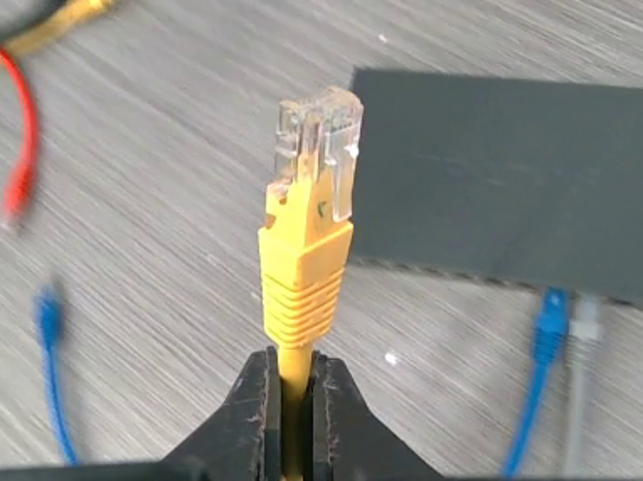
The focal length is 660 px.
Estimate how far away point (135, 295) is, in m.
0.376
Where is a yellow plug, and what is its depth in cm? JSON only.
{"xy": [313, 167], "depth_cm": 9.2}
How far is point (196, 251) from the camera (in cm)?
37.1
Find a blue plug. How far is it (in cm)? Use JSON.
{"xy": [547, 320], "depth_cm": 30.1}
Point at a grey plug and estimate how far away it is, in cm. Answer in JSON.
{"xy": [586, 323], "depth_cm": 29.7}
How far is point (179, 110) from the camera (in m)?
0.390
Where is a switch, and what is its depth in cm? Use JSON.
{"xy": [515, 199], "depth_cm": 30.8}
